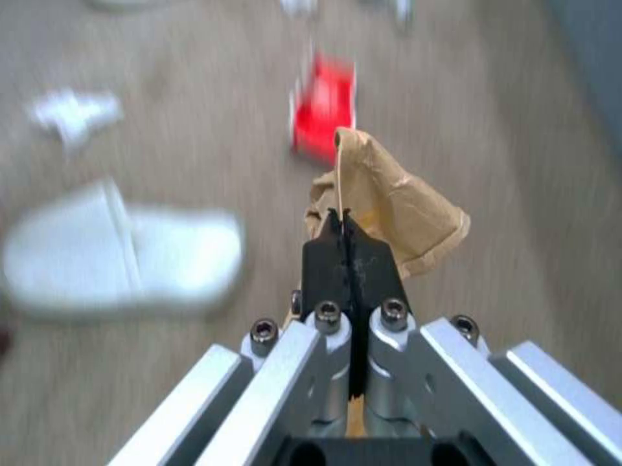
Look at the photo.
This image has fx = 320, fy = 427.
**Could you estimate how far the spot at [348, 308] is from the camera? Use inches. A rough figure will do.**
Its depth is about 4 in.

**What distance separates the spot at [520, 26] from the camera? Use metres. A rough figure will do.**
Somewhere near 0.45 m.

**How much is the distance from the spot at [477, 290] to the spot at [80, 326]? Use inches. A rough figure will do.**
The distance is about 15 in.

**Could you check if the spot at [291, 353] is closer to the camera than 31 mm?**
No

